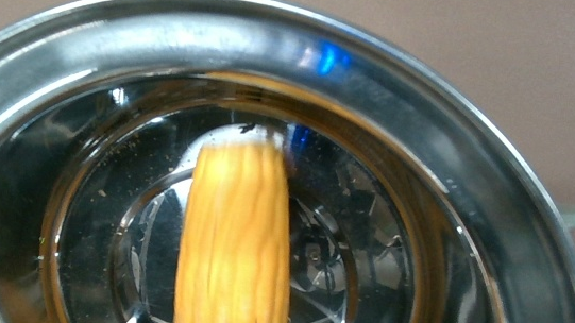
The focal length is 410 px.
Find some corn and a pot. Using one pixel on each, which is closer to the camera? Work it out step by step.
Corn: at (227, 319), depth: about 15.0 cm
Pot: at (495, 287), depth: about 12.4 cm
Compare the depths: 12.4 < 15.0
Closer: pot
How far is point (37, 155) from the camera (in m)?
0.16
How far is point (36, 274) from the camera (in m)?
0.20
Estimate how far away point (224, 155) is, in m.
0.15
